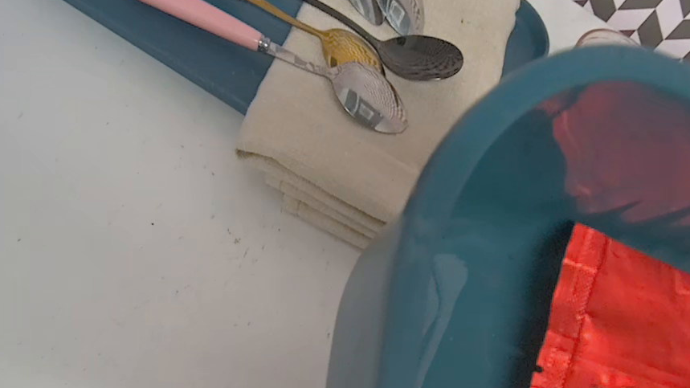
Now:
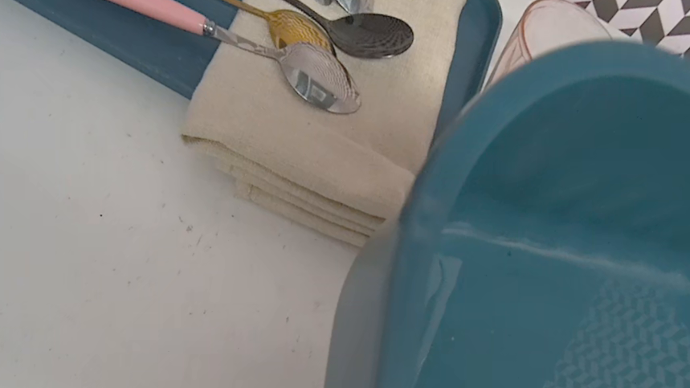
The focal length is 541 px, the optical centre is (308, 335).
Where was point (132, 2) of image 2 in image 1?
[191, 16]
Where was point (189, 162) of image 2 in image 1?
[240, 175]
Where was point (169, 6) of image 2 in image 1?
[227, 22]
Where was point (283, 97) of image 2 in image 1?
[334, 115]
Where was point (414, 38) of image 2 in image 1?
[464, 61]
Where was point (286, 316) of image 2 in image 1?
[327, 332]
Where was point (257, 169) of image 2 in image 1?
[306, 185]
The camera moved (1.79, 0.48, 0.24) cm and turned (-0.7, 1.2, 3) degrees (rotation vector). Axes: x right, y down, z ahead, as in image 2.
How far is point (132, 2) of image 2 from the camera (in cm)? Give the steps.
Same point in image 1: (191, 16)
Lens distortion: small, but non-square pixels can throw off triangulation
Estimated depth ≈ 33.0 cm
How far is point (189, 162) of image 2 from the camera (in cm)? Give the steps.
Same point in image 1: (240, 175)
Lens distortion: small, but non-square pixels can throw off triangulation
Estimated depth ≈ 33.3 cm
